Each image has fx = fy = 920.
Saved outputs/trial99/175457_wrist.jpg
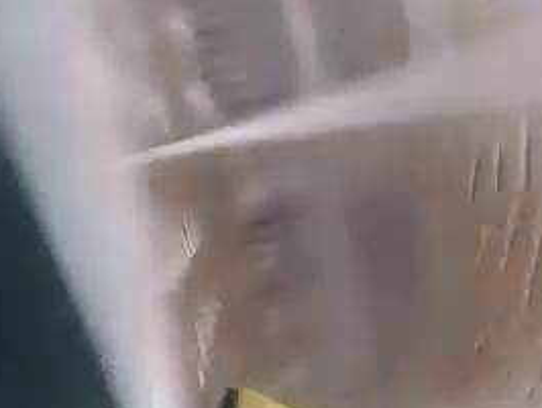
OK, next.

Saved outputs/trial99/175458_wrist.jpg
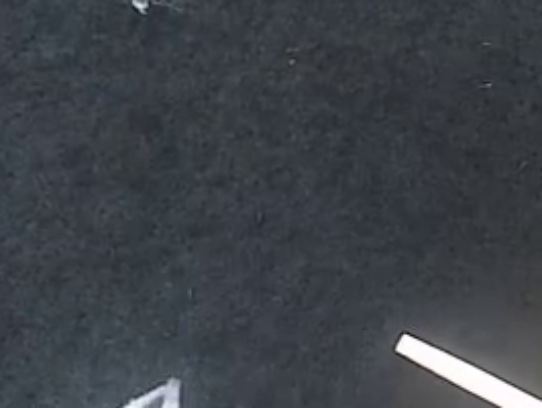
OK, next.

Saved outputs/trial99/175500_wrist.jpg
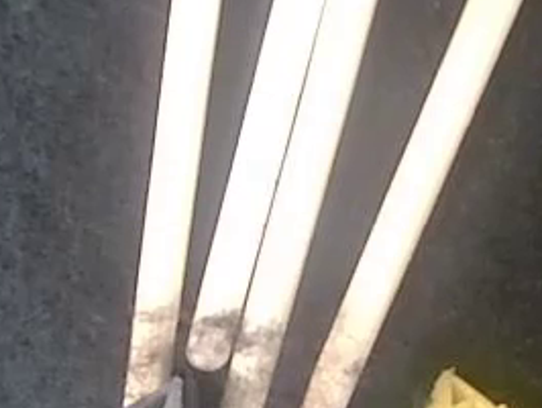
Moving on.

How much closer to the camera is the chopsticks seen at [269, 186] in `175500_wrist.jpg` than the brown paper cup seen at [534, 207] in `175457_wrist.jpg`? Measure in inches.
3.9 inches.
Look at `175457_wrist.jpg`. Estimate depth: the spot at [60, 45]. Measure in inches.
7.7 inches.
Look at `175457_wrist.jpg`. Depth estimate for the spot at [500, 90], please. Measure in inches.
8.5 inches.
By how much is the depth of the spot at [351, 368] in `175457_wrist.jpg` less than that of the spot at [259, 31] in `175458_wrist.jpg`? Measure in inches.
1.2 inches.
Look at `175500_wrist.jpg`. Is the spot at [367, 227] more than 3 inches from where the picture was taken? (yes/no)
Yes.
